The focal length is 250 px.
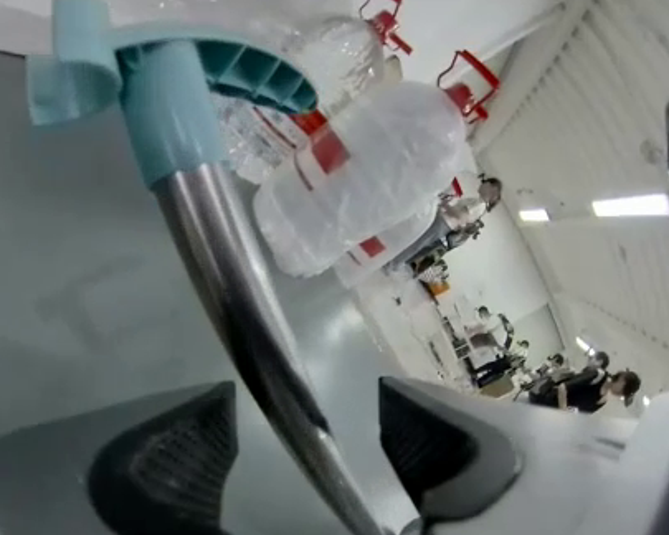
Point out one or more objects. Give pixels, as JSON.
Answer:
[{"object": "handle", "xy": [220, 273]}]

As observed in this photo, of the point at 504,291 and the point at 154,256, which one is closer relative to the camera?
the point at 154,256

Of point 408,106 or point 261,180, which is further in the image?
point 261,180

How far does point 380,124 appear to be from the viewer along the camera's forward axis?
0.388m

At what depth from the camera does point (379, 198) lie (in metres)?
0.436

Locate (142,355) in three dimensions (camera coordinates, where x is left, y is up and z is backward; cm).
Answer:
(19.7, -9.5, -20.7)

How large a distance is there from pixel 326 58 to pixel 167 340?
0.558 metres

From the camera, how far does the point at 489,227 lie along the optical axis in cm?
512.9

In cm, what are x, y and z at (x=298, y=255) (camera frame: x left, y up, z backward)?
(7.1, 2.4, -48.4)

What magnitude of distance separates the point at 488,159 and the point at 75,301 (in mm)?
6413

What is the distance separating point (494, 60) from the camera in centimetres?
187.0

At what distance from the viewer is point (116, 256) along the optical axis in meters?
0.230

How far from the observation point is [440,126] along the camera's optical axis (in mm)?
386

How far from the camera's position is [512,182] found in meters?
4.413

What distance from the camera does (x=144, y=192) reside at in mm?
306

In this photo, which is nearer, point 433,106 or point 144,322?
point 144,322

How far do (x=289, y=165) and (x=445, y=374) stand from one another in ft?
10.417

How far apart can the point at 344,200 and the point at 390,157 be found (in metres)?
0.109
